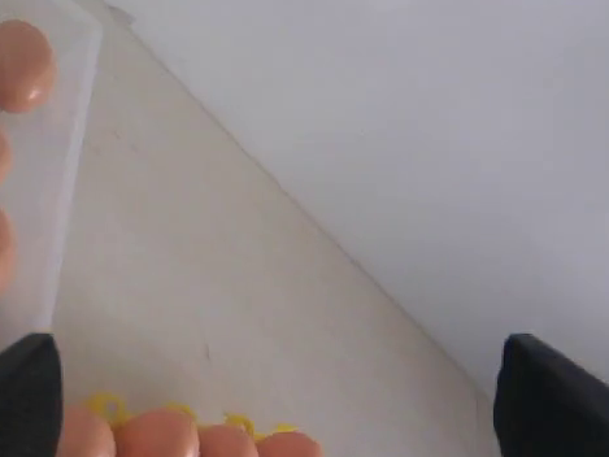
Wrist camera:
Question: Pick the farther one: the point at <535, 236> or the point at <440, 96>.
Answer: point at <535, 236>

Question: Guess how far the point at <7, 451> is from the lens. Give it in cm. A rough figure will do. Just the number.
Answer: 9

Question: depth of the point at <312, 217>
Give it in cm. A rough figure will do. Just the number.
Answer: 66

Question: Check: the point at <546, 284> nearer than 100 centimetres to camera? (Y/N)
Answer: Y

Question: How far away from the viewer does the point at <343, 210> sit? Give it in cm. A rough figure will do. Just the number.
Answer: 64

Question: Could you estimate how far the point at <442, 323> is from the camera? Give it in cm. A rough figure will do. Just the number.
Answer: 74

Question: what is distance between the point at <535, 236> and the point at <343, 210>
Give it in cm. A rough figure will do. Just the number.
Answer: 19

